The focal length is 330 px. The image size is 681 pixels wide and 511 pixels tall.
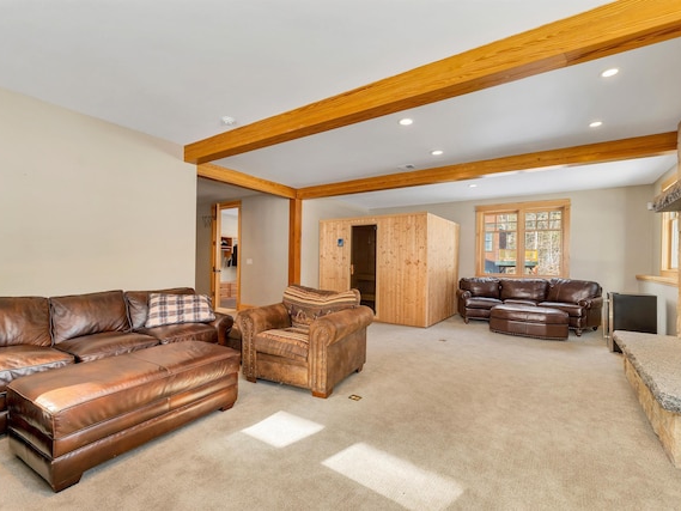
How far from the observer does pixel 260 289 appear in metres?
7.18

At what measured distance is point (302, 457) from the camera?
1971 mm

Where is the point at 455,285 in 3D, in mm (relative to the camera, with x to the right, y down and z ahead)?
(2572, 664, 7196)

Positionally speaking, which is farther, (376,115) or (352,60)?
(376,115)

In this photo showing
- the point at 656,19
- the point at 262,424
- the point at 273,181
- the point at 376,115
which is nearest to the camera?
the point at 656,19

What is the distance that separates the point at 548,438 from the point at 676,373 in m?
0.98

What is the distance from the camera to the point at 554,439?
7.11 ft

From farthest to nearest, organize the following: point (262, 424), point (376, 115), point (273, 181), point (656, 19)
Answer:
1. point (273, 181)
2. point (376, 115)
3. point (262, 424)
4. point (656, 19)

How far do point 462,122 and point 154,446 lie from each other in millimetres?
3787

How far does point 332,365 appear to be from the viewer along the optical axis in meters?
2.86

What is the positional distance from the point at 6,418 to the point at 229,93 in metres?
2.90

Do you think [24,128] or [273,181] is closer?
[24,128]

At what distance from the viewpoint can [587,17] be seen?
1.87m

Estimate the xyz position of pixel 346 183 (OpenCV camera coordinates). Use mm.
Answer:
(117, -1334, 6022)

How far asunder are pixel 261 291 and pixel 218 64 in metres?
5.23

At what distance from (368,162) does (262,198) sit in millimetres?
3142

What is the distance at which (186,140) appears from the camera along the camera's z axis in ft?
13.6

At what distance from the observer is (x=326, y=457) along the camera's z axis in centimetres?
198

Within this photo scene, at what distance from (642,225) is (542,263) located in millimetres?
1723

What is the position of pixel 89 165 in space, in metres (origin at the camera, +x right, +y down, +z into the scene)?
(-2.67, -0.96, 3.52)

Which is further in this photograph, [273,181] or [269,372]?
[273,181]

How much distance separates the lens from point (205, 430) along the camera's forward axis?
2.28 metres

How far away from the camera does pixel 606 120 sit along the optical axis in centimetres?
320
